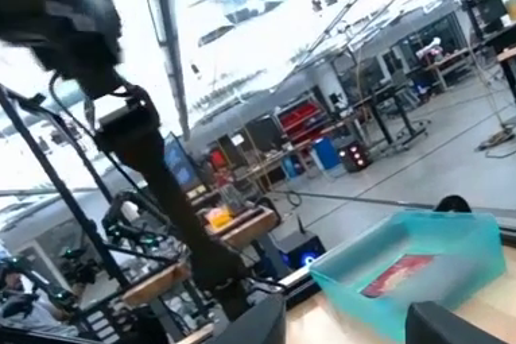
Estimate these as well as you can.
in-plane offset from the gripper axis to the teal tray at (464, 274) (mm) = 168 right, 160 down
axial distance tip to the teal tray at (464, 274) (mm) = 362
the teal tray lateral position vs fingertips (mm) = 168 right
